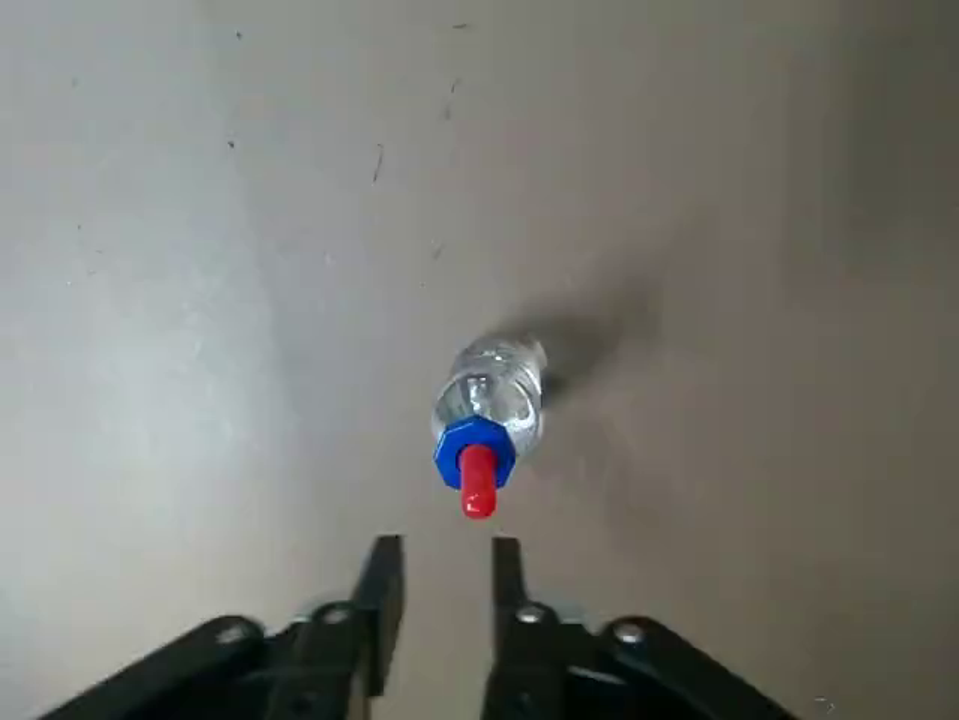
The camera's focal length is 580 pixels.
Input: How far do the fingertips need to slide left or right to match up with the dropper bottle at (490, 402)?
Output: Seen from the wrist camera, the dropper bottle at (490, 402) is offset from the fingertips by 13 mm to the right.
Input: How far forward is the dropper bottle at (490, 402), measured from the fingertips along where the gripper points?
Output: In the pointing direction, the distance still to close between the jaws and the dropper bottle at (490, 402) is 129 mm.
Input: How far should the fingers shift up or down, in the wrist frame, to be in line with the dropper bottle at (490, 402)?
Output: For the arm to point straight at the dropper bottle at (490, 402), its up/down shift in the gripper's own frame is 20 mm up.
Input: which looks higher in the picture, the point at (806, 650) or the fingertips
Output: In the picture, the fingertips appear higher than the point at (806, 650).
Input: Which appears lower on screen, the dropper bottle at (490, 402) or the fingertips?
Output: In the camera image, the fingertips appear lower than the dropper bottle at (490, 402).
